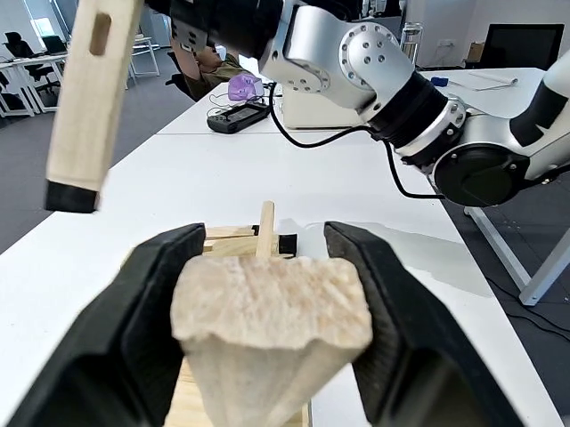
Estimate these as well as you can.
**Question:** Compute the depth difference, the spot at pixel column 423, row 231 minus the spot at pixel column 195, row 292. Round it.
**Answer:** About 29 cm

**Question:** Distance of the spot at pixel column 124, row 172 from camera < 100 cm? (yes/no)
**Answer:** Yes

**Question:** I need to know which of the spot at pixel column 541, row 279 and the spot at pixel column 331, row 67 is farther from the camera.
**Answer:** The spot at pixel column 541, row 279

